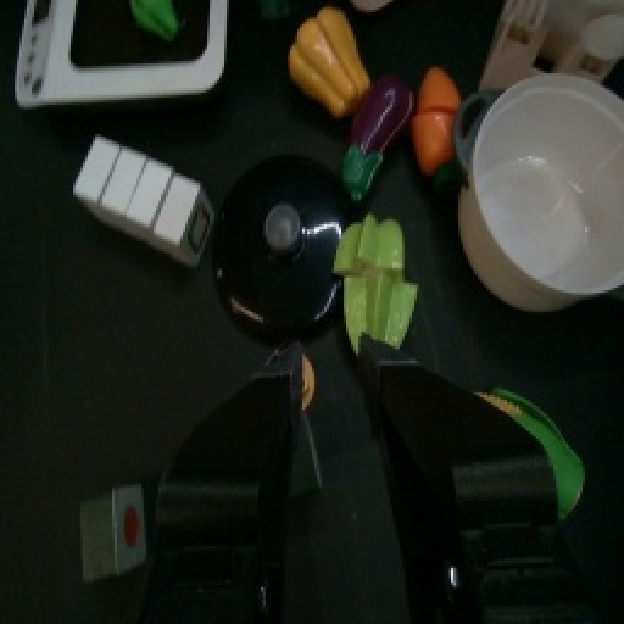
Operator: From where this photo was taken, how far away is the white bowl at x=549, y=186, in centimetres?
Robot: Around 28.6 centimetres
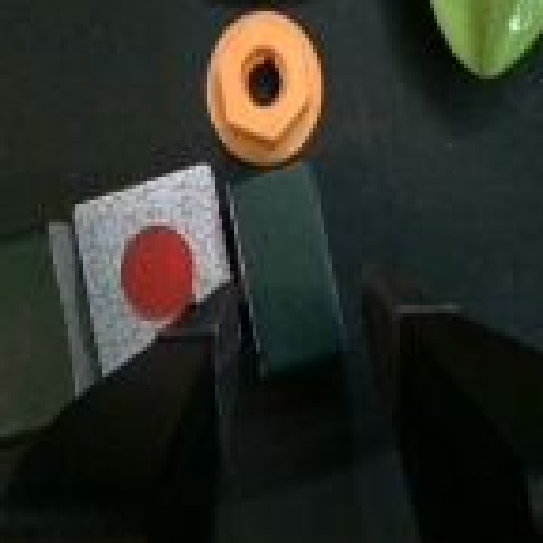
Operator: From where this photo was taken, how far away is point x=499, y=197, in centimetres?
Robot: Around 17.4 centimetres
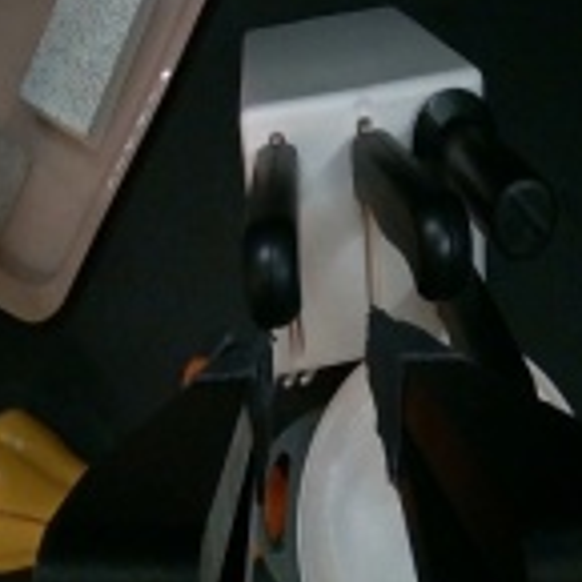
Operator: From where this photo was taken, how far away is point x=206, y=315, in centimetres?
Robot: Around 34.2 centimetres
